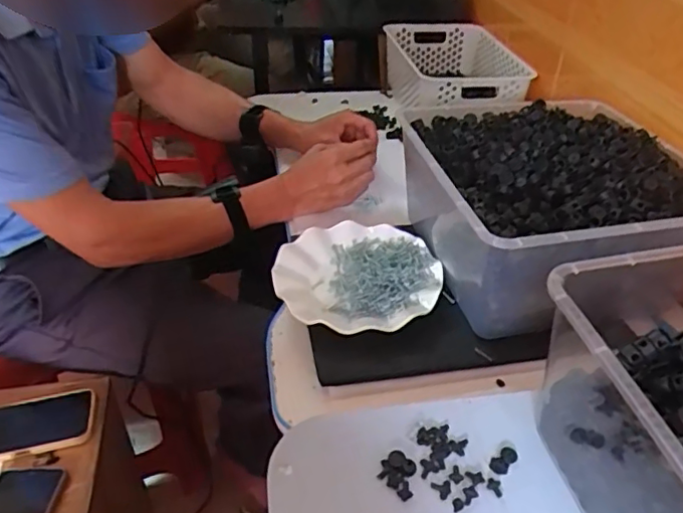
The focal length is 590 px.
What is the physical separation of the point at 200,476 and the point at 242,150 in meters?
0.616

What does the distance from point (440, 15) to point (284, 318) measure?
0.850 metres

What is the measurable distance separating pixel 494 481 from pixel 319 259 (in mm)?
346

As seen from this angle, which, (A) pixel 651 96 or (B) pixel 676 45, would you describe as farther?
(A) pixel 651 96

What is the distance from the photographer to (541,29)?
3.949 feet

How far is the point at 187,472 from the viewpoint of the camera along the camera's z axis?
3.651 feet

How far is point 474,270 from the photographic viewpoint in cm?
62.6

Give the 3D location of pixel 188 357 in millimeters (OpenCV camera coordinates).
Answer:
(-210, 139, 819)

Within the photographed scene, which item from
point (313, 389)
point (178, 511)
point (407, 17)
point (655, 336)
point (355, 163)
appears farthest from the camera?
point (407, 17)

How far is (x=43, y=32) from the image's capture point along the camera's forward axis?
2.219 feet

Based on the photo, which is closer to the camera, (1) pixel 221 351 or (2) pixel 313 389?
(2) pixel 313 389

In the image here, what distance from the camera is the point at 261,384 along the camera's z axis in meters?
0.828

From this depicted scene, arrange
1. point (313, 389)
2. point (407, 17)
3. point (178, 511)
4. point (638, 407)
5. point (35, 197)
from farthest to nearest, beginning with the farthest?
point (407, 17), point (178, 511), point (35, 197), point (313, 389), point (638, 407)

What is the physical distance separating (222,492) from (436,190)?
730 millimetres

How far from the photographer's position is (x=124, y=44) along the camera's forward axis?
82.3 cm

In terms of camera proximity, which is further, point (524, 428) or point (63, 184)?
point (63, 184)

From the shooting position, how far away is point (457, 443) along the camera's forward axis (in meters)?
0.440

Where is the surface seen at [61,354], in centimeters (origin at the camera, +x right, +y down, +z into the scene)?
(-38.6, 13.6, 83.2)

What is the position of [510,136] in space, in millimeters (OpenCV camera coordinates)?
(210, -149, 721)

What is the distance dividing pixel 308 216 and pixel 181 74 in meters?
0.310

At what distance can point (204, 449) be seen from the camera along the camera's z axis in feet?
3.667

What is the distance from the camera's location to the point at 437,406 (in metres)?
0.464

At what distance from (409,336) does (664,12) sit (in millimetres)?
501
